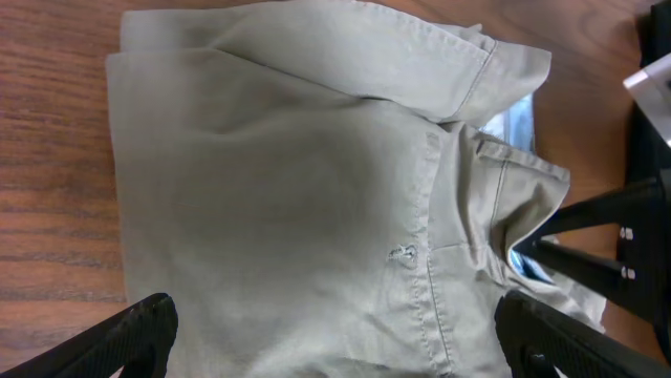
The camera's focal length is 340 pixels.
* **pixel [142, 320] camera distance (mm):** 80
* **depth at pixel [35, 74] (mm):** 165
* **farther object (pixel [506, 271] | pixel [151, 184]):** pixel [506, 271]
